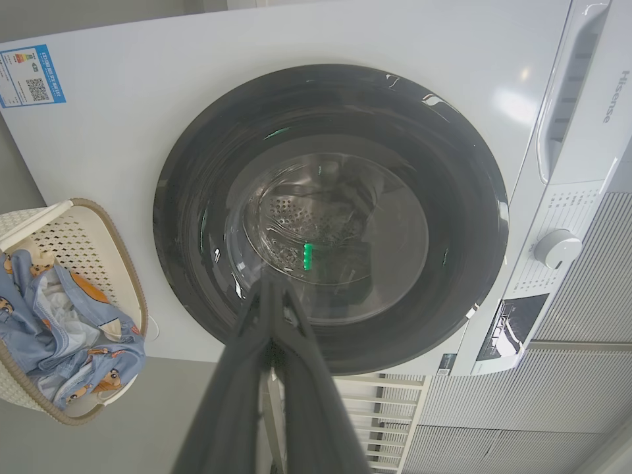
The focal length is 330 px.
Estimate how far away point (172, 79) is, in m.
0.382
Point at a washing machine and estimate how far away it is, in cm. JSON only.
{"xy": [363, 147], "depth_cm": 40.1}
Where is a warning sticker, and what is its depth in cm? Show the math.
Location: (21, 73)
Endpoints: (18, 49), (27, 105)
Apparent size = sqrt((27 - 18)^2 + (105 - 49)^2) = 57 px
True size: about 6.7 cm
Distance from the camera = focal length * true size / apparent size = 330 * 6.7 / 57 = 38.8 cm
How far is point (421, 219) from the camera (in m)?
0.448
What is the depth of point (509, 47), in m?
0.313
